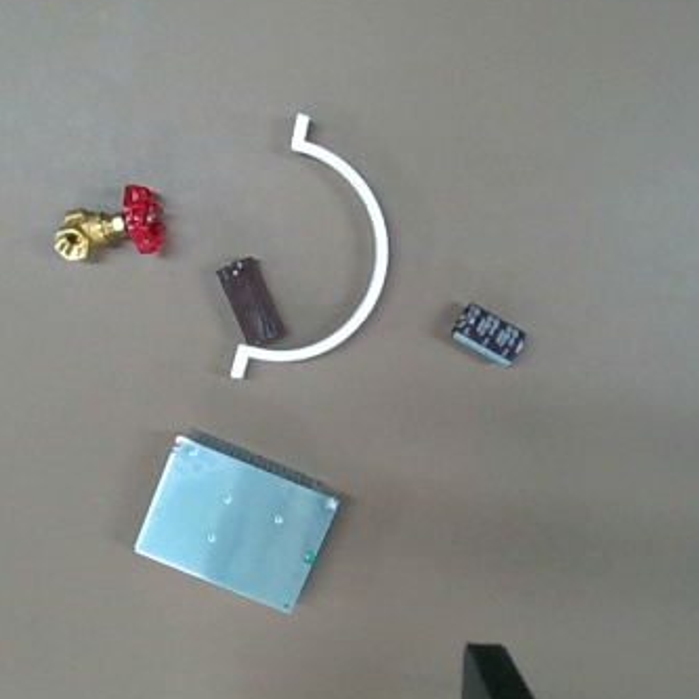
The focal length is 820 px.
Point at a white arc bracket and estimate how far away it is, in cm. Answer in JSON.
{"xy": [380, 255], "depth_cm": 59.2}
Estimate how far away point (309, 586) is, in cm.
65.7
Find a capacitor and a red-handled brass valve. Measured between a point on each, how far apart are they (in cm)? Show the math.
Capacitor: at (488, 330), depth ≈ 59.2 cm
Red-handled brass valve: at (112, 227), depth ≈ 59.4 cm
Difference in the image plane ≈ 28.4 cm
Depth difference = 59.4 − 59.2 = 0.2 cm
Distance = √(difference in the image plane² + depth difference²) = √(28.4² + 0.2²) = 28.4 cm
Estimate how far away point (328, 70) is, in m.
0.597
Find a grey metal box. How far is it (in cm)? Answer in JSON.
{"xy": [236, 523], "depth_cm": 61.3}
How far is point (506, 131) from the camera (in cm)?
59.7
